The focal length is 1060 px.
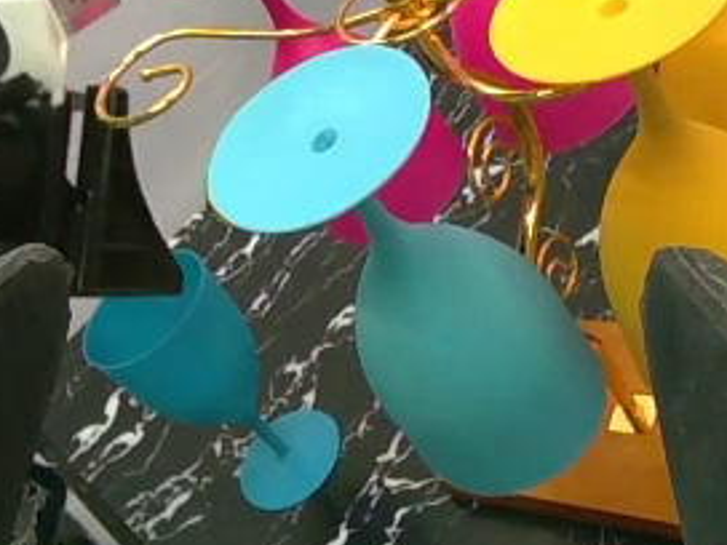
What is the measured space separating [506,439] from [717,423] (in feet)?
0.86

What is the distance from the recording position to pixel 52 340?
0.14 m

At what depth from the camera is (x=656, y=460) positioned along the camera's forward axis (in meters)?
0.56

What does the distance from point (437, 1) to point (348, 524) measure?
1.225ft

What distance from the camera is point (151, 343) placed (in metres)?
0.64

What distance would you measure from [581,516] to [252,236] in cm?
41.8

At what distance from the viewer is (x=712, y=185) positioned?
0.33m

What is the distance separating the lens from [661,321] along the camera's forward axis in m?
0.14

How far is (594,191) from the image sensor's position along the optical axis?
74.0cm

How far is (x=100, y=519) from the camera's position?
30.04 inches

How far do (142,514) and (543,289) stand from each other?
0.45 meters

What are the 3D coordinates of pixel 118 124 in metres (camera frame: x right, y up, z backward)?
(-0.109, 0.067, -0.471)

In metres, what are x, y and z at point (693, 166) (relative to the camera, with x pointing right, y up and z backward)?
(0.105, 0.033, -0.327)

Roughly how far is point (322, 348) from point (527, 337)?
1.336 feet

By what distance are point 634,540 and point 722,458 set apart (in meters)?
0.47

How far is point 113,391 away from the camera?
33.52 inches

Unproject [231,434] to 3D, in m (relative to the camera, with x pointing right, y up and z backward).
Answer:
(-0.091, -0.111, -0.757)

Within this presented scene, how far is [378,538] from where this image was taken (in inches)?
25.21
